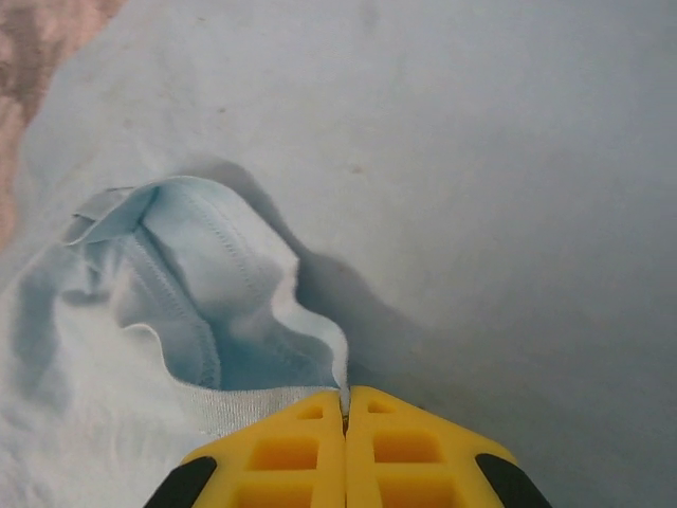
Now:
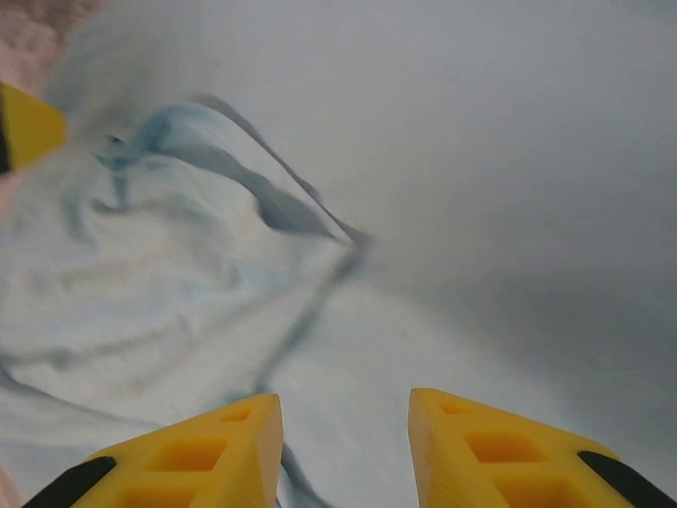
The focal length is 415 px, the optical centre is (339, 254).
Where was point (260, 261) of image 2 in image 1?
hidden
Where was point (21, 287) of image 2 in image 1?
out of view
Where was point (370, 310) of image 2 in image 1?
out of view
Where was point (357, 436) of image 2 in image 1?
out of view
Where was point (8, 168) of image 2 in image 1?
moved
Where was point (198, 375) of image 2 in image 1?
out of view
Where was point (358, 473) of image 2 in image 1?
out of view
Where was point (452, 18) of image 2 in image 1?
[502, 94]
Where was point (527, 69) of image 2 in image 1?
[643, 187]
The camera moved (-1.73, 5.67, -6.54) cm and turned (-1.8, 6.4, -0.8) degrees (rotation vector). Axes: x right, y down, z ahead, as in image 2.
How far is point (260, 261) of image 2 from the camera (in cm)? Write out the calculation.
Same point in image 1: hidden, so can't triangulate
Depth by eye: about 19.6 cm
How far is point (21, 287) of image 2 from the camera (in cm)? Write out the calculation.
Same point in image 1: out of view, so can't triangulate
Depth by eye: about 25.8 cm
